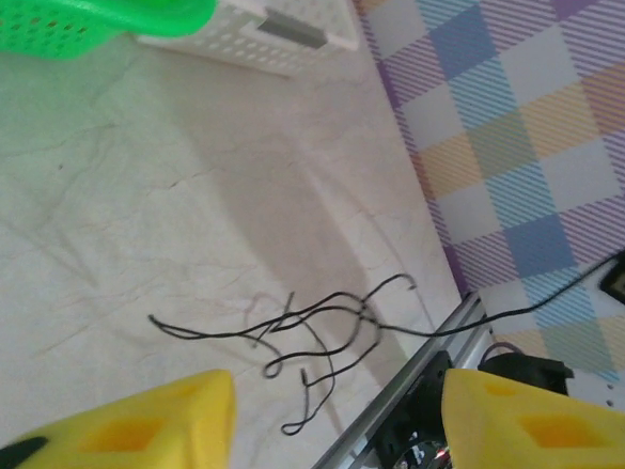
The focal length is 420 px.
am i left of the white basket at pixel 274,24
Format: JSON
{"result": false}
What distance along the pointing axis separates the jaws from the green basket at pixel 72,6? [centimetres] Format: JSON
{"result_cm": 12.0}
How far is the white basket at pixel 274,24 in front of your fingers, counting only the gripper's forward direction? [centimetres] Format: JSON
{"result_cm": 28.2}
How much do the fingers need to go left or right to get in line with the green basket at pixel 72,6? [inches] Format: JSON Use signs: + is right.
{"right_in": -4.1}
